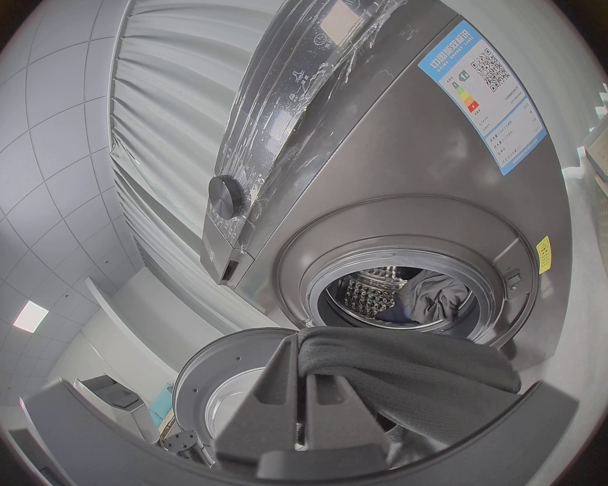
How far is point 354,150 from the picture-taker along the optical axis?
0.441 feet

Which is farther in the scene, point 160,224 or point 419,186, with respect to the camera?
point 160,224

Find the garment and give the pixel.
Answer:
(411, 377)

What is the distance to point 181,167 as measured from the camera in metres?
0.970

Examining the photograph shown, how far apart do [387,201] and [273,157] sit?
0.382 ft

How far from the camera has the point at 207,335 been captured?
3.192 metres

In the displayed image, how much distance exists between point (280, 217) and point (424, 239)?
167 millimetres

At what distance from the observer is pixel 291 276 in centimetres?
29.9

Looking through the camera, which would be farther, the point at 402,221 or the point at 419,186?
the point at 402,221

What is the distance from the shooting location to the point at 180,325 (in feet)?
9.863

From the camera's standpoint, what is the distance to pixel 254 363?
1.046 feet

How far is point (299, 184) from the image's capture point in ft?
0.568

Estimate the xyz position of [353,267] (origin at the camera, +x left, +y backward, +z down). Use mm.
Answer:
(-64, -219, 32)

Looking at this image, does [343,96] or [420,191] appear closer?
[343,96]

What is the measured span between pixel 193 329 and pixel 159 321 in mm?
795

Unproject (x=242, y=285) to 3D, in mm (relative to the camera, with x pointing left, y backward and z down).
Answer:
(142, -380, 99)

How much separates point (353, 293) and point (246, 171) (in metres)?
0.549

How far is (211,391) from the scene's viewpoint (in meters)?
0.274
